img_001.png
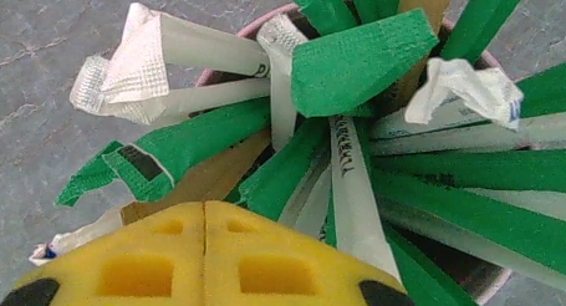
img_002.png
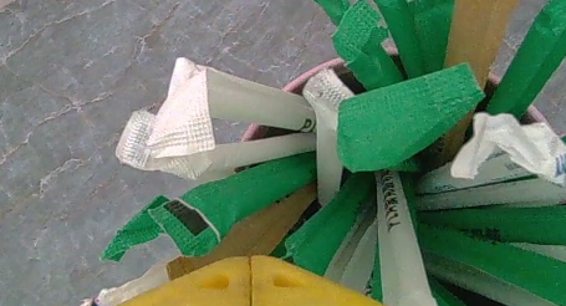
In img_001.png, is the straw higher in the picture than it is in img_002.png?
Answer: yes
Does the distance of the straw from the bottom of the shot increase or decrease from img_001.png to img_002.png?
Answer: decrease
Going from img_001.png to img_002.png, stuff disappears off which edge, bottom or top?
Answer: bottom
